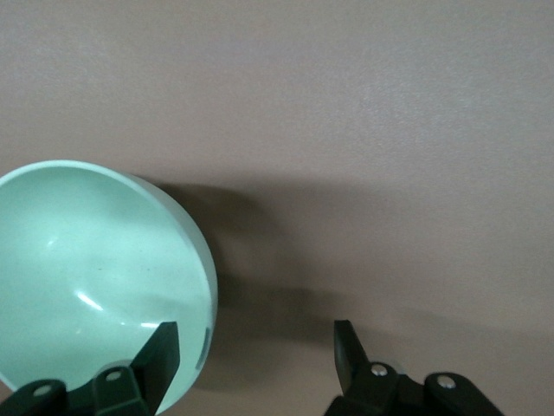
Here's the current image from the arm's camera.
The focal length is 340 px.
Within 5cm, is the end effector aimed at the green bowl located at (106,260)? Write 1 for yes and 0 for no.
0
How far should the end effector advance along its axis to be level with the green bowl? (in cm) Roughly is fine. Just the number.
4
